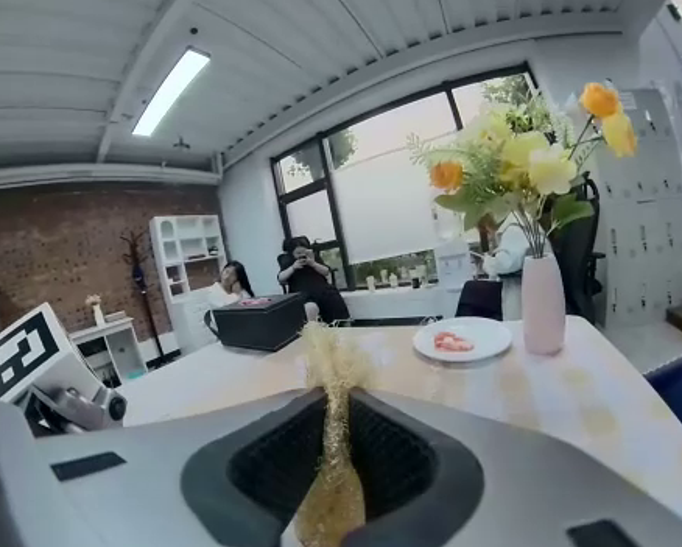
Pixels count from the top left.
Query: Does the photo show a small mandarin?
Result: No.
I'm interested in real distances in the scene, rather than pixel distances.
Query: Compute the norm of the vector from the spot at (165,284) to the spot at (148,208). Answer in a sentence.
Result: I'd say 1.07 m.
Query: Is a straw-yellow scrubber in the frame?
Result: Yes.
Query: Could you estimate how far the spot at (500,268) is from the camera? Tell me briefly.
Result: Roughly 1.01 m from the viewpoint.
